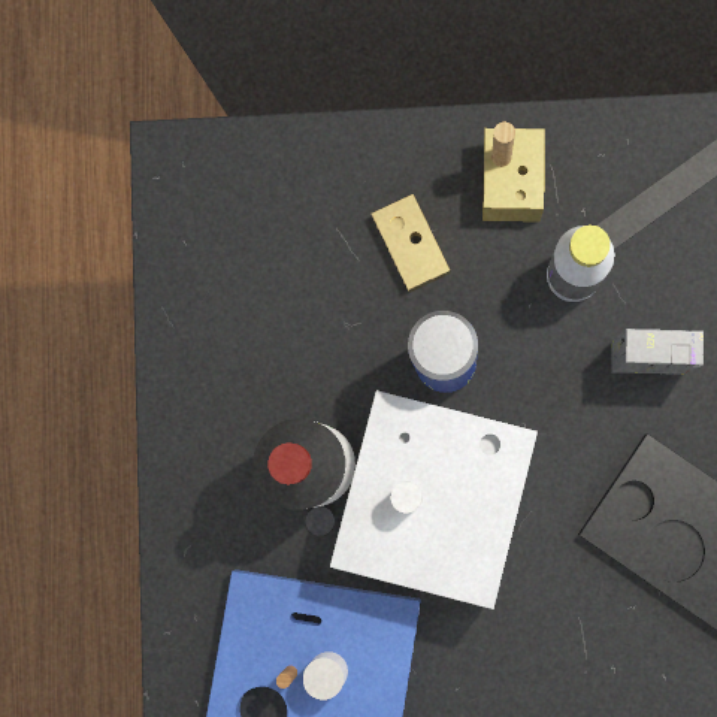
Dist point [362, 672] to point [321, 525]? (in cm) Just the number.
12.7
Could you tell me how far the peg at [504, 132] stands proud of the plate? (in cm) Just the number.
6.9
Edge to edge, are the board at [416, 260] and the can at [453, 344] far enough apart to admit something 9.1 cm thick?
nope
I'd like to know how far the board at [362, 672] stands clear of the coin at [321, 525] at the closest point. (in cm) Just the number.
3.9
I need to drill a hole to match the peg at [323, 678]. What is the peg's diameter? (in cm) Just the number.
3.3
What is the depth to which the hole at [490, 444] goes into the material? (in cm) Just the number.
1.1
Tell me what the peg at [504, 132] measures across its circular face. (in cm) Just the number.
1.7
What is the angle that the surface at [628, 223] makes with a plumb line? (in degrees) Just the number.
90
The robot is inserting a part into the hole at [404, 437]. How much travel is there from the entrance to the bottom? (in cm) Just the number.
1.1
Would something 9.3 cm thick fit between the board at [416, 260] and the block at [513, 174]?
nope
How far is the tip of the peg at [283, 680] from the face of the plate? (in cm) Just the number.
3.6
